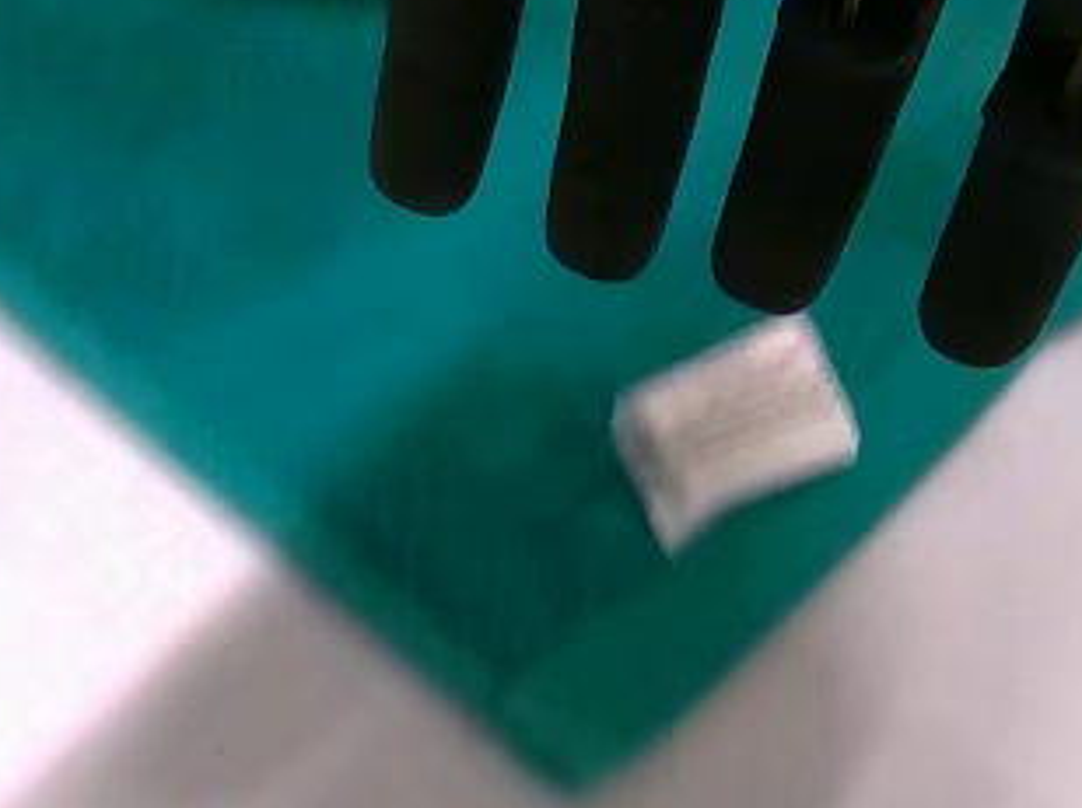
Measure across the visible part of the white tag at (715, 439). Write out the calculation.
Actual size: about 3.9 cm
Edge pixels: (633, 481), (839, 378)
Apparent size = sqrt((839 - 633)^2 + (481 - 378)^2) = 230 px
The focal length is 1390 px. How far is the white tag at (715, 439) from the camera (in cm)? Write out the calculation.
Depth = focal length * actual size / apparent size = 1390 * 3.9 / 230 = 23.6 cm
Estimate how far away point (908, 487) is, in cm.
24.8
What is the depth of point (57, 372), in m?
0.232
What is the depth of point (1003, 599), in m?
0.240
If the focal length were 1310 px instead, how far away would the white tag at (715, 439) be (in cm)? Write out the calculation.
Depth = focal length * actual size / apparent size = 1310 * 3.9 / 230 = 22.2 cm
